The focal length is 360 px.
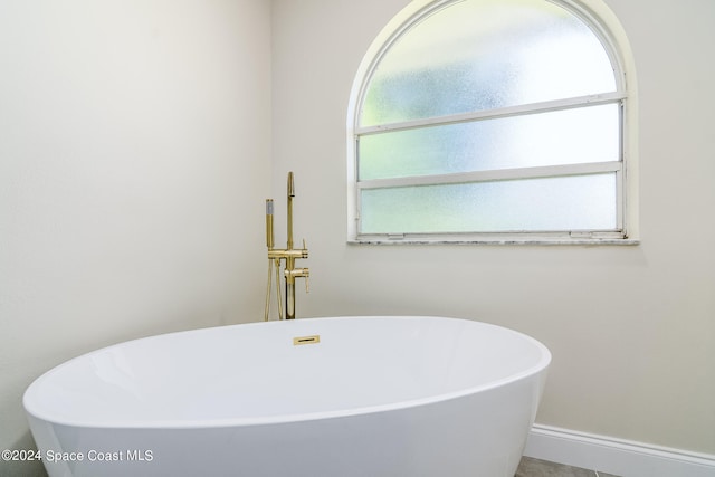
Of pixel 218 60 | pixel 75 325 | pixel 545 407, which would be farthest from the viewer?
pixel 218 60

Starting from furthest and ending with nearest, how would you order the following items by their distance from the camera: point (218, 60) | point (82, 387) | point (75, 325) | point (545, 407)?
point (218, 60), point (545, 407), point (75, 325), point (82, 387)

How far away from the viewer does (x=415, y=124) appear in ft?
5.78

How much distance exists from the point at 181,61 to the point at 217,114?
9.7 inches

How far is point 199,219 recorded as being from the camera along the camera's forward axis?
5.09ft

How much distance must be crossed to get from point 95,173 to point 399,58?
1444 millimetres

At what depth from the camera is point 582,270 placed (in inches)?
52.8

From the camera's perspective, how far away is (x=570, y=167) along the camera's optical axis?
4.77 feet

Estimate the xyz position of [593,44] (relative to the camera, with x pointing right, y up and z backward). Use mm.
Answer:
(974, 801, -1467)

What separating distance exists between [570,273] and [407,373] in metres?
0.73

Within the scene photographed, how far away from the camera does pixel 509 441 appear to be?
786 mm

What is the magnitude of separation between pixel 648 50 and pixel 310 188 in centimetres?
147

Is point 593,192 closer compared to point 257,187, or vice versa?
point 593,192

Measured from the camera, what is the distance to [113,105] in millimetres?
1221

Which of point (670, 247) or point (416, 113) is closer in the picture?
point (670, 247)

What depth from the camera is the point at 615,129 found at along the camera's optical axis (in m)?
1.42

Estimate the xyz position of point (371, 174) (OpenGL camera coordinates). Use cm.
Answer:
(7, 34, -188)

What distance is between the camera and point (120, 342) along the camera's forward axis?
4.04 ft

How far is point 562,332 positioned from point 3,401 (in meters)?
1.79

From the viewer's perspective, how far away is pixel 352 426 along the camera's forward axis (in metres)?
0.60

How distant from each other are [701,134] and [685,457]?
1089 mm

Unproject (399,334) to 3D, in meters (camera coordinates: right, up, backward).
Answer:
(0.17, -0.38, -1.41)

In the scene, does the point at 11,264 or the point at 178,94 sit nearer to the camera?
the point at 11,264
